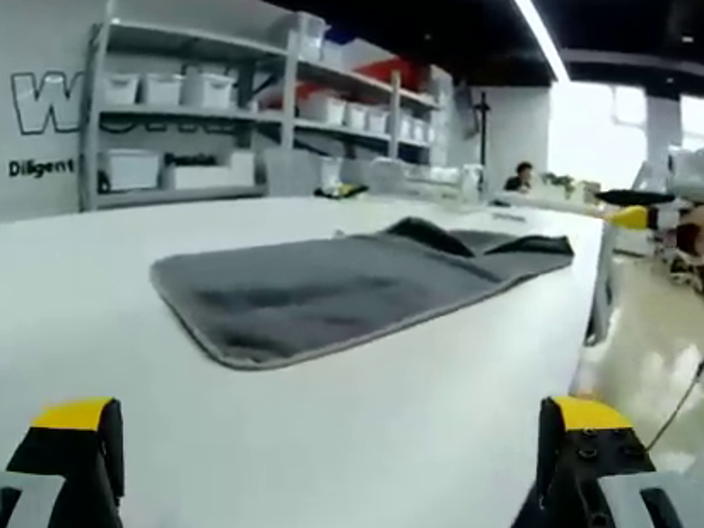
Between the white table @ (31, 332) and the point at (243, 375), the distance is 21 centimeters.
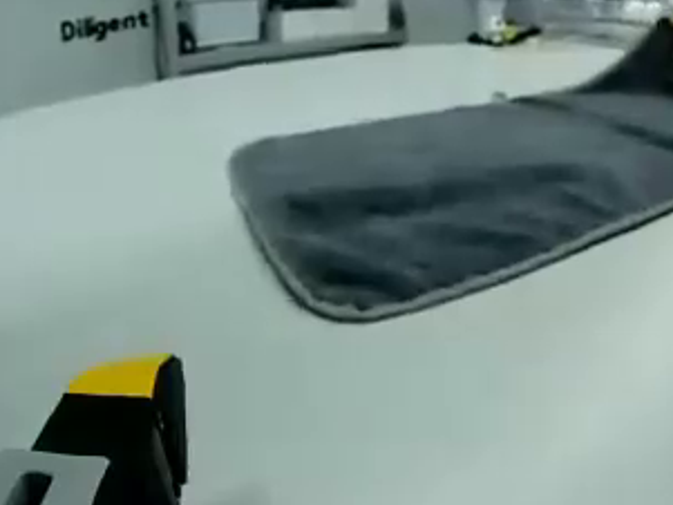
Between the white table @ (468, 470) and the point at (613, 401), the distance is 6 centimeters.
